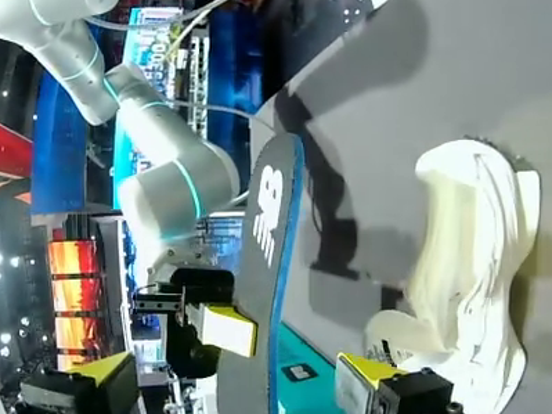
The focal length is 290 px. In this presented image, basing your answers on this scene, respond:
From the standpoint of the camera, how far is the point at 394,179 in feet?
1.246

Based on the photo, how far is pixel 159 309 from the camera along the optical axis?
219 millimetres

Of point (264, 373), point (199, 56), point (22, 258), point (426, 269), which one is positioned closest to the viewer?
point (264, 373)

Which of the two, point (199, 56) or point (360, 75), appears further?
point (199, 56)

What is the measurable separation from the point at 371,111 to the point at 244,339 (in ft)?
1.253

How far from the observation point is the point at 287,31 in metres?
2.368

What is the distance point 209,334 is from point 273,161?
0.117m

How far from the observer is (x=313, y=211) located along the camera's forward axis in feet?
1.958

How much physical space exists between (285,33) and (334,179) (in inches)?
96.42

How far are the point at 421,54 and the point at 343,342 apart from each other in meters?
0.472

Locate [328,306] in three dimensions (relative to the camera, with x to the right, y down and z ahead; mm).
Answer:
(102, 185, 526)

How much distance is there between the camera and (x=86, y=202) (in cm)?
193.4

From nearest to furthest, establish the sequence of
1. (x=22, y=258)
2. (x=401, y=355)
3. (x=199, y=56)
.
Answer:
(x=401, y=355)
(x=199, y=56)
(x=22, y=258)

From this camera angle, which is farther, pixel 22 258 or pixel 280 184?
pixel 22 258

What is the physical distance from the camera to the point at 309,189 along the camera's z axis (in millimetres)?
613

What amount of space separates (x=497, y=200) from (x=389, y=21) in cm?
33.1

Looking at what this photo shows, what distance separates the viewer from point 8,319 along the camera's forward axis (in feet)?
12.290

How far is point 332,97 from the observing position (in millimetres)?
515

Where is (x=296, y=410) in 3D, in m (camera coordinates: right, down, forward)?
(0.037, 0.293, 0.352)

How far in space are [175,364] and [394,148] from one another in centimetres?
37.5

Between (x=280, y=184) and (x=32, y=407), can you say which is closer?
(x=32, y=407)

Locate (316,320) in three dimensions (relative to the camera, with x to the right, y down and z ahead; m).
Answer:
(0.086, 0.230, 0.568)

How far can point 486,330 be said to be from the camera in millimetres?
158
